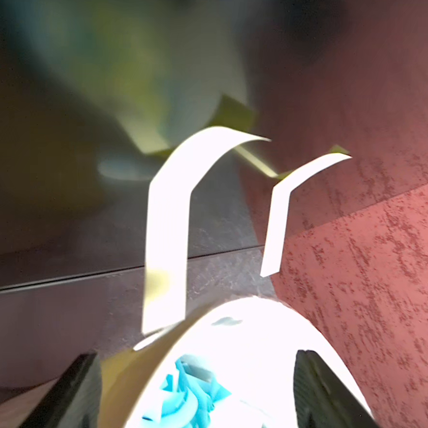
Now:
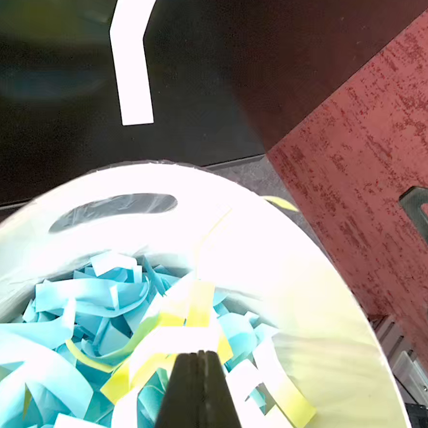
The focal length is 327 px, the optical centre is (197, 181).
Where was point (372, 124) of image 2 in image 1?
[357, 230]
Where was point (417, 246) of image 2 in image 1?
[375, 353]
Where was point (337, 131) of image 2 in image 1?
[323, 225]
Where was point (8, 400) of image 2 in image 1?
out of view
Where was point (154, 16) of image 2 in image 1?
[312, 179]
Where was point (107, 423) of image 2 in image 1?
out of view
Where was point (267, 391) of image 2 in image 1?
out of view
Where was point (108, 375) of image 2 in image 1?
out of view
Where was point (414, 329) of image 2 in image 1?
out of view
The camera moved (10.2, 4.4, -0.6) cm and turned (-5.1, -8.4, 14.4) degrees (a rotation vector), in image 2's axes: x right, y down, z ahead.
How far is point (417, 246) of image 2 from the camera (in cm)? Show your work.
In image 1: (375, 353)
Lens distortion: small, but non-square pixels can throw off triangulation
Depth by eye ≈ 65.1 cm
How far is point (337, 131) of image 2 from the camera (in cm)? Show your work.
In image 1: (323, 225)
Lens distortion: small
Without the rotation = (323, 225) rotated by (5.1, 8.4, -14.4) degrees = (385, 157)
Disparity in x = 385 − 337 = 48 px
Pixels from centre = 385 − 197 = 188 px
Depth = (focal length × move right − pixels from centre × move ahead) / disparity = (327 × 10.2 − 188 × (-0.6)) / 48 = (3335.4 − (-112.8)) / 48 = 3448.2 / 48 = 71.8 cm
